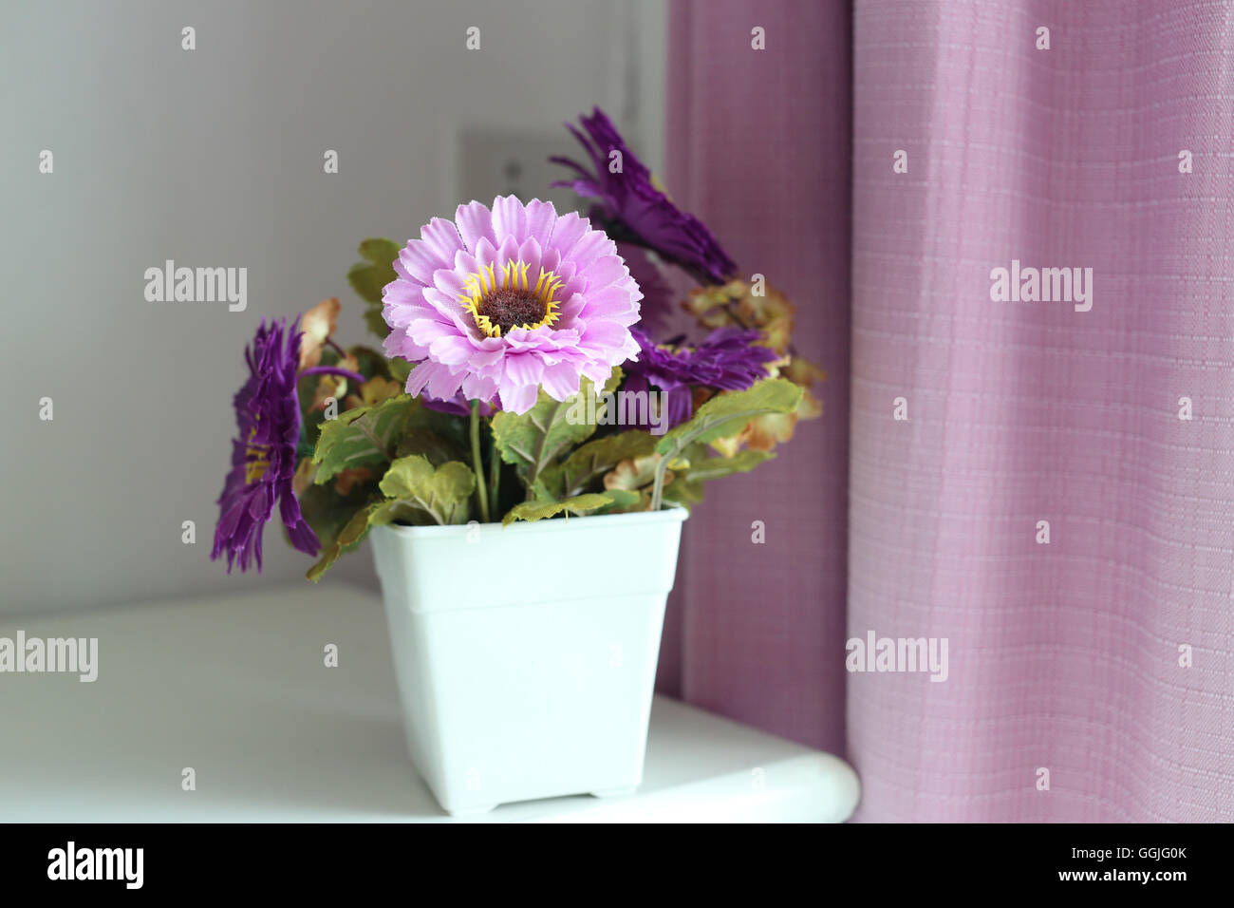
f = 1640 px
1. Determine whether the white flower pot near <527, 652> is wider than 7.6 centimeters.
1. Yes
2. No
1
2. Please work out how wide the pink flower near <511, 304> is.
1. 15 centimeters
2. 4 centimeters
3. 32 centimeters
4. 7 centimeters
4
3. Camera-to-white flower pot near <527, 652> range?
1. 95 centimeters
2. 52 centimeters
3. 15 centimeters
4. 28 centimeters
2
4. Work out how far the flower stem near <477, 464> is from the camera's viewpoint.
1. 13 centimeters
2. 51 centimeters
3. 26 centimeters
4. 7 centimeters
2
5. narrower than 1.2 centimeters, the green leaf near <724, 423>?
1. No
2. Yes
1
